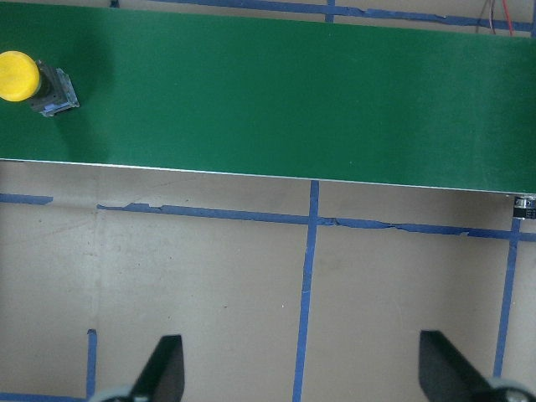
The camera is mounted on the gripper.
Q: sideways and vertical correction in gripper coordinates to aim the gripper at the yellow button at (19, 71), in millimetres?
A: 211 mm to the left / 143 mm up.
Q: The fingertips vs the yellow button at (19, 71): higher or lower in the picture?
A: Lower.
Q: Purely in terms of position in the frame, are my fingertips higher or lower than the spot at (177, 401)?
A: Higher.
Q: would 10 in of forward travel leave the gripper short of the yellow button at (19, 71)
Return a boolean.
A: False
